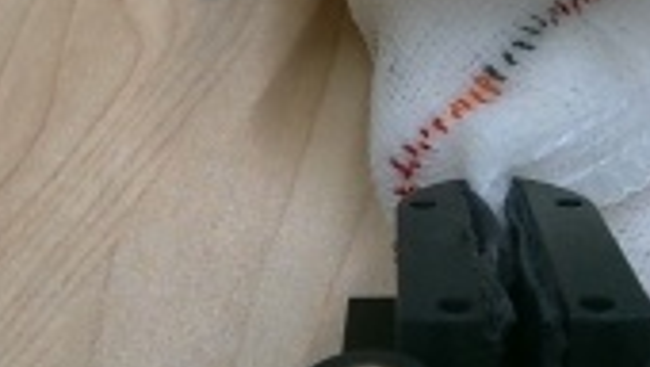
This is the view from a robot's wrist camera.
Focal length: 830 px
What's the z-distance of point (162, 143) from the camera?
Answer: Its depth is about 134 millimeters.
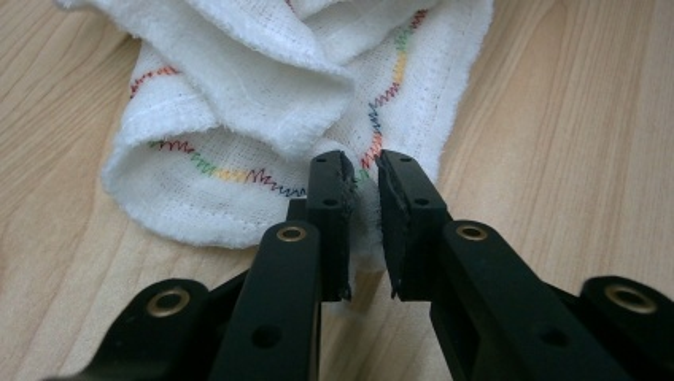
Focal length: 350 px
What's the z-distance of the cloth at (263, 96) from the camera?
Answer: Its depth is about 98 millimeters.
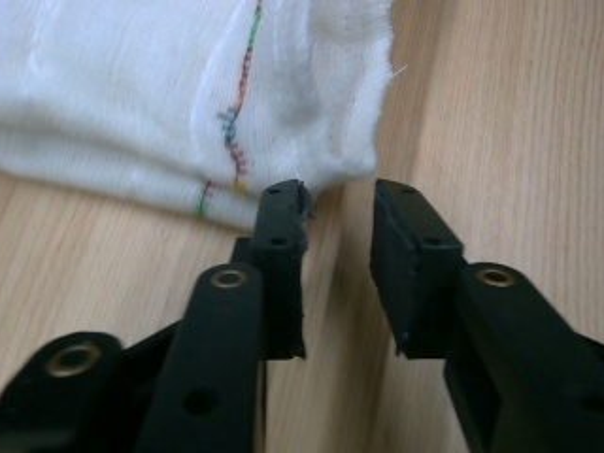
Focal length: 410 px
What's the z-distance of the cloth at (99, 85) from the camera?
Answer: Its depth is about 114 millimeters.
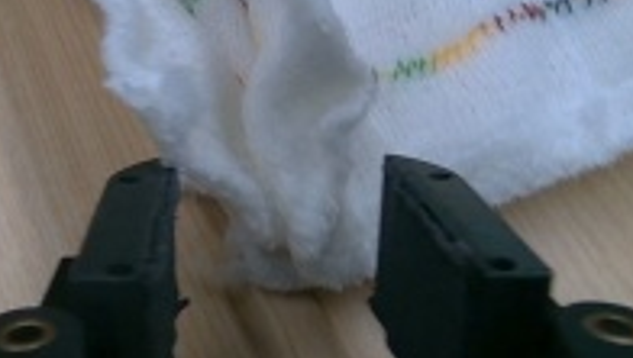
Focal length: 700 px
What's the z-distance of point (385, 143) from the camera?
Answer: Its depth is about 119 millimeters.
